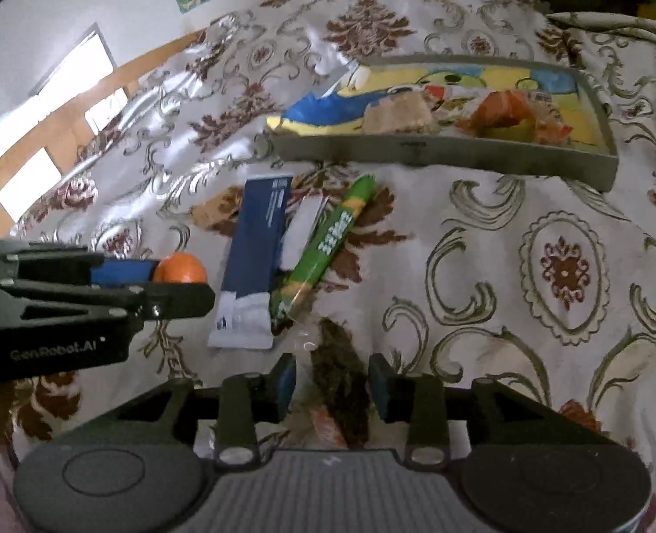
| the surface at (404, 248) camera distance | 22 centimeters |
| distance from camera to the surface at (385, 8) | 46 centimeters |
| distance from camera to the surface at (98, 197) | 33 centimeters |
| true distance the surface at (230, 25) to the surface at (385, 8) | 43 centimeters |
| depth of the surface at (230, 25) | 65 centimeters |
| farther item, the surface at (132, 246) vs the surface at (467, 263) | the surface at (132, 246) |
